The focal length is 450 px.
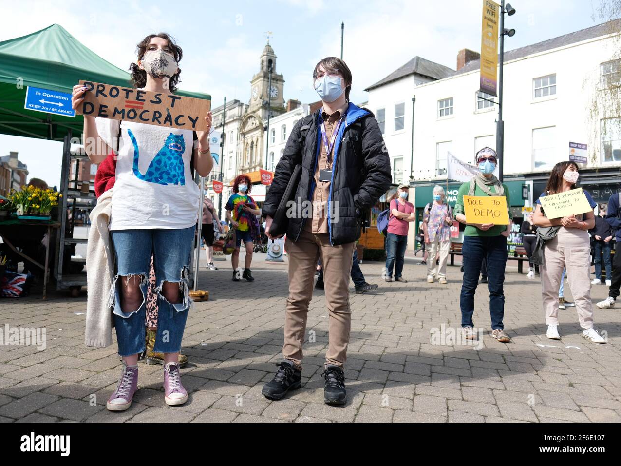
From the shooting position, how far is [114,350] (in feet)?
12.4

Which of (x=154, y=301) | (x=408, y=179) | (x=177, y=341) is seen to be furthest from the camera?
(x=408, y=179)

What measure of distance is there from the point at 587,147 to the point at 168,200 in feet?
74.4

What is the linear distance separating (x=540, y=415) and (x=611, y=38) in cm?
2248

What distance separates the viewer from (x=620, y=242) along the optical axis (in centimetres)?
698

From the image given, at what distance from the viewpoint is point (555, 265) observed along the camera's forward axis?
16.5 ft

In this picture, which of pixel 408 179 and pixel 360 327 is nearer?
pixel 360 327

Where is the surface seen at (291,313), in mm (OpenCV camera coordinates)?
(-132, 548, 3042)

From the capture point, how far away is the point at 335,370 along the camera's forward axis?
2.92m

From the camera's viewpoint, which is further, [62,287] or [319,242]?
[62,287]

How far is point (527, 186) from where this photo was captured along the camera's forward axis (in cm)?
2321

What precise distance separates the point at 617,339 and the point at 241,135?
57.7m

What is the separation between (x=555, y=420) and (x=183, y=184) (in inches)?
105

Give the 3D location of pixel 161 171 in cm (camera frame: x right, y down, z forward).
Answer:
(-92, -38, 278)

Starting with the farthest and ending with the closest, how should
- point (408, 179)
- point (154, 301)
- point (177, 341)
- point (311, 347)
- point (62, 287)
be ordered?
point (408, 179), point (62, 287), point (311, 347), point (154, 301), point (177, 341)

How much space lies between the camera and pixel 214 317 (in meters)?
5.33

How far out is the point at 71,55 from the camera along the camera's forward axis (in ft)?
20.2

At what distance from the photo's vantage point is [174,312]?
2.86 metres

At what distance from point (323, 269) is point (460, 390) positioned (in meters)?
1.28

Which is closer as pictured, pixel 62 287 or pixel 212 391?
pixel 212 391

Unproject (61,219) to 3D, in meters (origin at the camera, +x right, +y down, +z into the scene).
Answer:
(-3.44, -0.19, 6.20)

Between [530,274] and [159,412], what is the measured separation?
11297 millimetres

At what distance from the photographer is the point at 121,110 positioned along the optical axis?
2.69 metres
